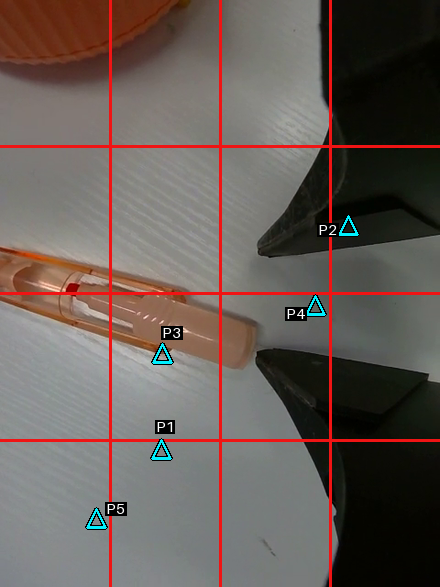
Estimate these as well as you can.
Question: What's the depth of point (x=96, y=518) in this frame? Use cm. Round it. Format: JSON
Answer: {"result_cm": 14}

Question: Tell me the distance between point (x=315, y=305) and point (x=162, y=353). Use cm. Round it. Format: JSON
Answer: {"result_cm": 6}

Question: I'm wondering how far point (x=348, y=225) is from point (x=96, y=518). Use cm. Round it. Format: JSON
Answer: {"result_cm": 15}

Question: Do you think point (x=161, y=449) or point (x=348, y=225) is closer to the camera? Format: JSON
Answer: {"result": "point (x=348, y=225)"}

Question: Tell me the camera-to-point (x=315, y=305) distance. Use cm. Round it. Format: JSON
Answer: {"result_cm": 15}

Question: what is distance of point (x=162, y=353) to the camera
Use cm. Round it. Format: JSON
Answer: {"result_cm": 14}

